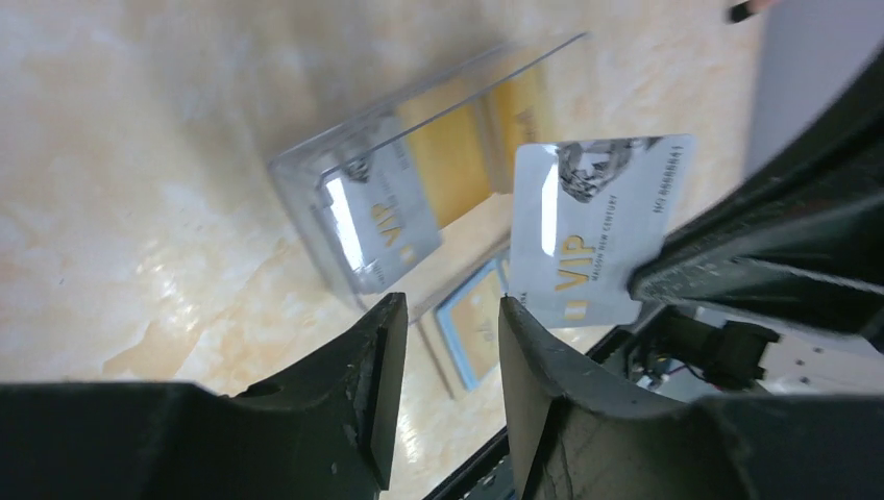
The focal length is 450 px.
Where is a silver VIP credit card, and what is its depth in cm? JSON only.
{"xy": [599, 229], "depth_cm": 15.7}
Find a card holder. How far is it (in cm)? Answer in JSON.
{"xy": [474, 323], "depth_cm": 36.0}
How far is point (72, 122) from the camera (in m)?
0.18
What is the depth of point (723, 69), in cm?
55.6
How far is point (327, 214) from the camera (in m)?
0.23
